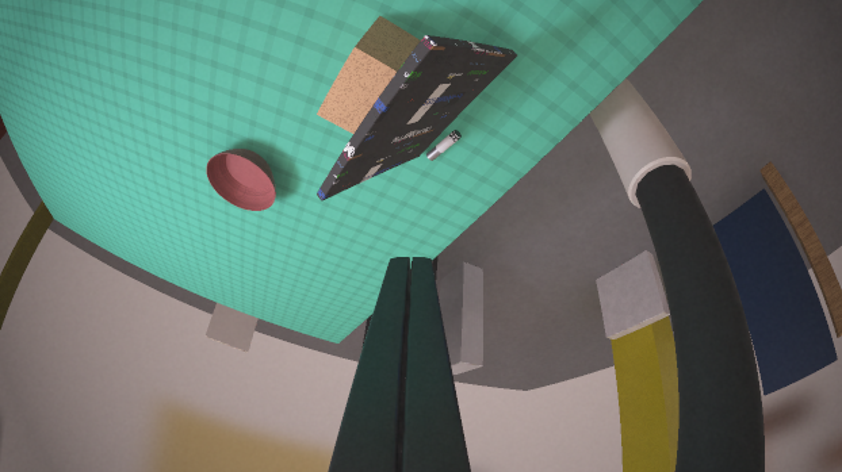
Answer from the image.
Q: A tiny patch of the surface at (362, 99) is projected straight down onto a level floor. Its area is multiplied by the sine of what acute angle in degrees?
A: 90 deg.
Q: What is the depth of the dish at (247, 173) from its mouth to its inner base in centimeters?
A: 2.7 cm.
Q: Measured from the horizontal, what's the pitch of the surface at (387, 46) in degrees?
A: 90 deg.
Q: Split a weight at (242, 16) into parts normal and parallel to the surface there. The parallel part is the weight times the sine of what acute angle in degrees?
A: 0 deg.
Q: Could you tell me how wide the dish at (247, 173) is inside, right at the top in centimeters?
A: 10.2 cm.
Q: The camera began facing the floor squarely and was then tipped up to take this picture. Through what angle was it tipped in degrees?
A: 54 deg.
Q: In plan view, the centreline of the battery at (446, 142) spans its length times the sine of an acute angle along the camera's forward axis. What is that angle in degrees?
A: 51 deg.
